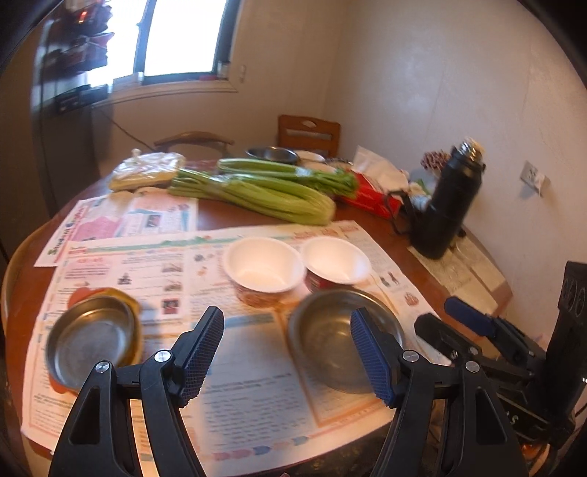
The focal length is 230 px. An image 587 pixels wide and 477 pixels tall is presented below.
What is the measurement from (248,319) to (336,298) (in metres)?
0.117

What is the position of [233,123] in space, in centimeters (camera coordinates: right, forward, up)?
(-35.2, 121.7, 79.4)

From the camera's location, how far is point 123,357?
15.4 centimetres

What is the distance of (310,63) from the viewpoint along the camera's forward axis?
3.623ft

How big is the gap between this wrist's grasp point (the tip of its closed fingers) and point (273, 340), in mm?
151

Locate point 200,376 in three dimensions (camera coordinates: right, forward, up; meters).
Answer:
(-0.037, 0.079, -0.052)

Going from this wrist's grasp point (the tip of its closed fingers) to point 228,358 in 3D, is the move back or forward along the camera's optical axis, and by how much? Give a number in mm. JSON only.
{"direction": "forward", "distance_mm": 99}

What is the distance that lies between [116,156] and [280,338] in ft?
4.752

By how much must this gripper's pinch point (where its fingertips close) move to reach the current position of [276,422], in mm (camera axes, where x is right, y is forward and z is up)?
(-13, 52, -140)

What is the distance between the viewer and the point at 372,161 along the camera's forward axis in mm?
531

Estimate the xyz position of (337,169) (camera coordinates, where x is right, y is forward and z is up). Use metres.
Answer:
(0.111, 0.497, 0.190)

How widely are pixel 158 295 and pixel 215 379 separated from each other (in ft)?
0.480

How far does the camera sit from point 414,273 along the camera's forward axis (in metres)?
0.417

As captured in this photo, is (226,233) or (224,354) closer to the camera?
(224,354)

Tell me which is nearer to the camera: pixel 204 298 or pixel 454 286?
pixel 204 298

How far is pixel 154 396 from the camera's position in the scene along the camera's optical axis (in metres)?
0.052

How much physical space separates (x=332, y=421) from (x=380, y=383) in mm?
180

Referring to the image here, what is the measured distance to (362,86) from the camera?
3.280 feet

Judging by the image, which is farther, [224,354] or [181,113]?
[181,113]

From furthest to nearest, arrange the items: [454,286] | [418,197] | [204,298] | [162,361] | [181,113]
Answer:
[181,113] > [418,197] > [454,286] > [204,298] > [162,361]

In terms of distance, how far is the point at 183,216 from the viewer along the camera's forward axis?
43.1cm

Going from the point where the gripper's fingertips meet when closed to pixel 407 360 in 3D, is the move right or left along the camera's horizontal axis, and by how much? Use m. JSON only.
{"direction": "right", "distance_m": 0.045}

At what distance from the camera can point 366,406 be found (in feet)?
0.682

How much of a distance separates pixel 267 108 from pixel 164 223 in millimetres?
1198

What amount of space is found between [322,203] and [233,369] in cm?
35.0

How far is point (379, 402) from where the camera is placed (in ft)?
0.695

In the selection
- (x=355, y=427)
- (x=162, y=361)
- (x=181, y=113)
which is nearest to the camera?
(x=162, y=361)
